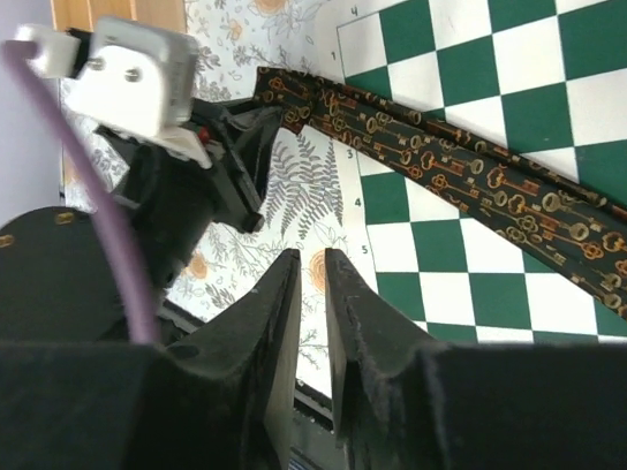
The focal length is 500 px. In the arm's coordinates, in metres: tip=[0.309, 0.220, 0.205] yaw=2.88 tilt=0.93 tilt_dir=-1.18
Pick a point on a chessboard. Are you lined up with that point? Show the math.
Chessboard: pixel (589, 37)
Where the gripper would land, going straight down: (517, 184)
Gap right in the image ≈ 0.030 m
Gap up in the image ≈ 0.082 m
Image right, in the arm's axes = (cos(yaw), sin(yaw)) = (cos(2.88), sin(2.88)) = (-0.966, 0.259)
Image up, in the arm's axes = (-sin(yaw), cos(yaw)) = (-0.259, -0.966)
Move = gap right · image right + gap up · image up = 0.030 · (-0.966, 0.259) + 0.082 · (-0.259, -0.966) = (-0.050, -0.071) m
New position = tip + move = (0.309, 0.220) + (-0.050, -0.071) = (0.259, 0.149) m
Length of the move = √((-0.050)² + (-0.071)²) = 0.087 m
Lined up (within 0.02 m)? 0.087 ≥ 0.02, so no
